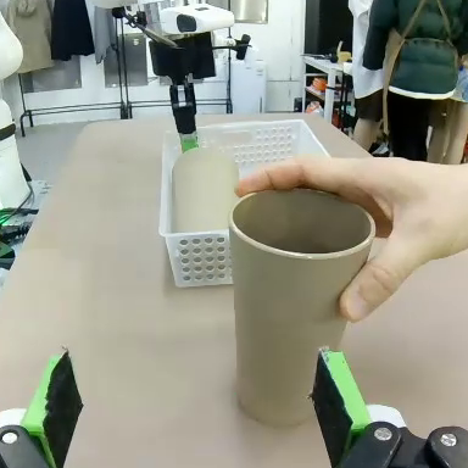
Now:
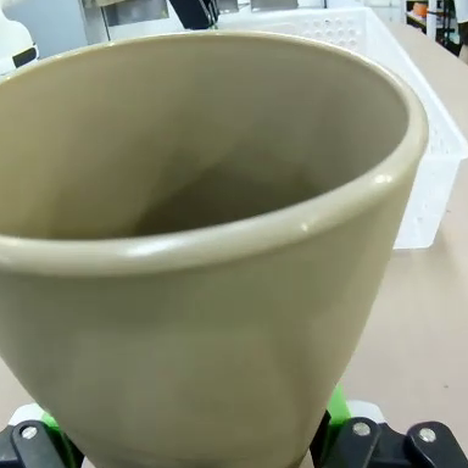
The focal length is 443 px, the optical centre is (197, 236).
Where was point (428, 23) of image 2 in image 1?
[326, 97]
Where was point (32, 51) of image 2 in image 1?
[12, 127]
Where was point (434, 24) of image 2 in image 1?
[332, 98]
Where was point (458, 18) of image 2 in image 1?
[356, 94]
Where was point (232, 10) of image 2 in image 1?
[140, 82]
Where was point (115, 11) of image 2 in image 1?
[30, 78]
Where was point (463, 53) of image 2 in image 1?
[359, 125]
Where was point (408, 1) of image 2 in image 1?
[308, 76]
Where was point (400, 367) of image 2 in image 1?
[346, 332]
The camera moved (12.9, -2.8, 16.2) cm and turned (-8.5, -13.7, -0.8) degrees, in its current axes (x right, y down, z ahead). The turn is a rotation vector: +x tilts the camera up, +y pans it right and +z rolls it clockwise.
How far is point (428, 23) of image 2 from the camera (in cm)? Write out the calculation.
Match in image 1: (326, 97)
Lens distortion: too large to triangulate
Depth ≈ 223.0 cm
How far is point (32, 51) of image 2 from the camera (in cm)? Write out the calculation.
Match in image 1: (12, 127)
Lens distortion: too large to triangulate
Depth ≈ 73.3 cm
